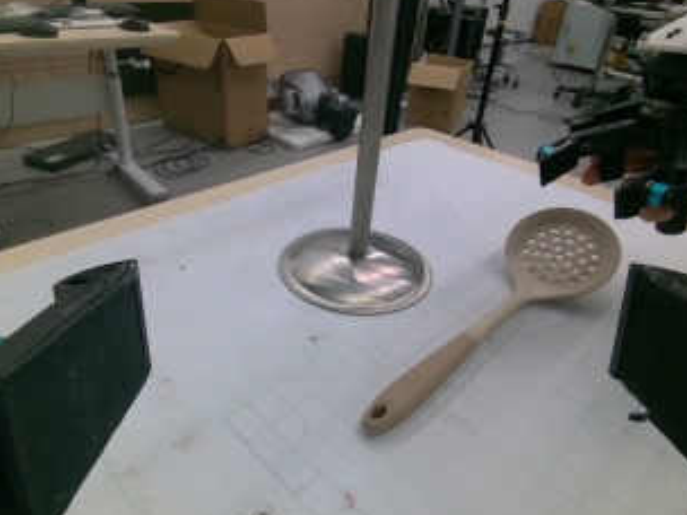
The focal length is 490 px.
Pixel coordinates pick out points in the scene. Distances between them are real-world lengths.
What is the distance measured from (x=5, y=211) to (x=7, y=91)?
391 mm

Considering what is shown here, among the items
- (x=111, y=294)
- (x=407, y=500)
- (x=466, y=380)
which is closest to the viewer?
(x=111, y=294)

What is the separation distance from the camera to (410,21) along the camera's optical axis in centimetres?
240.4

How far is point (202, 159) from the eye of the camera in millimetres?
2092

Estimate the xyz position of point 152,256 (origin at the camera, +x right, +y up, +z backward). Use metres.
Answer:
(-0.186, 0.001, -0.469)

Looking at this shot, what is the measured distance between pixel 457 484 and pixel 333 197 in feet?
1.303

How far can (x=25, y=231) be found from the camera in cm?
151.2

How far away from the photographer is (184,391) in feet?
1.085

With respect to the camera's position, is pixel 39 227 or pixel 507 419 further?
pixel 39 227

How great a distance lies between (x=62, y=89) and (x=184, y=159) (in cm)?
54.8

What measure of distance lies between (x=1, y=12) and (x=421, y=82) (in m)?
1.893

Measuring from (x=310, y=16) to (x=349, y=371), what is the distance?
296.7cm

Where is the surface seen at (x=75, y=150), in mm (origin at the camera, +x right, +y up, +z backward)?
(-1092, 438, -1948)

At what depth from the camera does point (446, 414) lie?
0.335 m

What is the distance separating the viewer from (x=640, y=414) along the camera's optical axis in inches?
13.77

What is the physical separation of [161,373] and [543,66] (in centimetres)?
452.8

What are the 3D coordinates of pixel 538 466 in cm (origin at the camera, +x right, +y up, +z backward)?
(12.1, -13.0, -30.6)

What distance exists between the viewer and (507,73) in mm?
3681

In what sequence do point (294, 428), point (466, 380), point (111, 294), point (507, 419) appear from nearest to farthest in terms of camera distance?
point (111, 294)
point (294, 428)
point (507, 419)
point (466, 380)

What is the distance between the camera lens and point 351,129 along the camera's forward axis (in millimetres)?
2404

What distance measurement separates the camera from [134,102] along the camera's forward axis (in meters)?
2.294

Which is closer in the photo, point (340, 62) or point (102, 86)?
point (102, 86)

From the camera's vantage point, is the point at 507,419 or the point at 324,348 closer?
the point at 507,419
